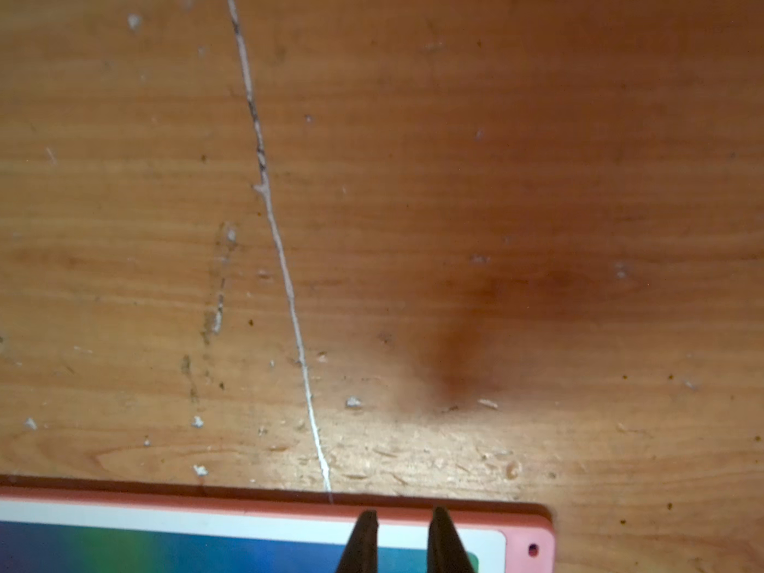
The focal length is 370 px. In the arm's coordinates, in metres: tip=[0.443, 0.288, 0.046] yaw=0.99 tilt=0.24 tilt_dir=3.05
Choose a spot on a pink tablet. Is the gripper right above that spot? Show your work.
Pink tablet: pixel (27, 572)
Spot straight below the gripper: (418, 468)
Gap right in the picture ≈ -0.159 m
Gap up in the picture ≈ -0.059 m
Picture right, in the arm's axes = (cos(yaw), sin(yaw)) = (cos(0.99), sin(0.99)) = (0.549, 0.836)
Picture up, in the arm's axes = (-sin(yaw), cos(yaw)) = (-0.836, 0.549)
Move = gap right · picture right + gap up · picture up = -0.159 · (0.549, 0.836) + (-0.059) · (-0.836, 0.549) = (-0.038, -0.165) m
Target = tip + move = (0.443, 0.288) + (-0.038, -0.165) = (0.405, 0.123) m
Distance to move = √((-0.038)² + (-0.165)²) = 0.169 m
Lined up (within 0.02 m)? 0.169 ≥ 0.02, so no
